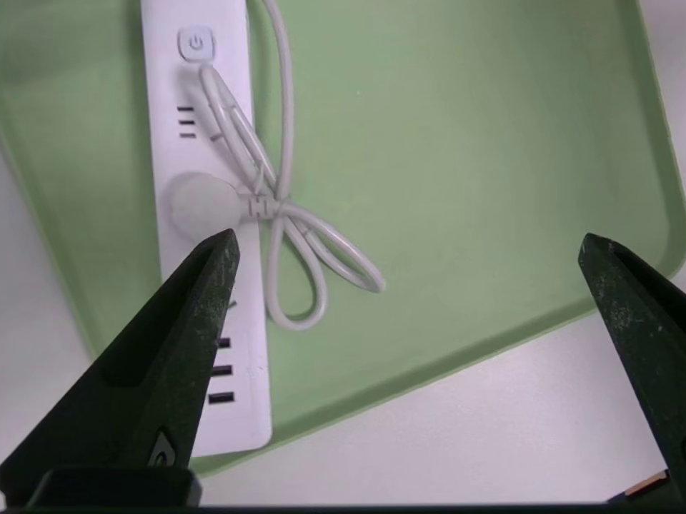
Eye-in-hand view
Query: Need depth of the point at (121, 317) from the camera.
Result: Maybe 0.257 m.
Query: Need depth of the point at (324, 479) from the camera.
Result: Maybe 0.280 m.
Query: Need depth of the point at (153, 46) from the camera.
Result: Maybe 0.225 m.
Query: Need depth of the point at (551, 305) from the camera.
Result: Maybe 0.300 m.
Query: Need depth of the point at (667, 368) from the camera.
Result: Maybe 0.083 m.
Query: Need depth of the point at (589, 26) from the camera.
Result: Maybe 0.298 m.
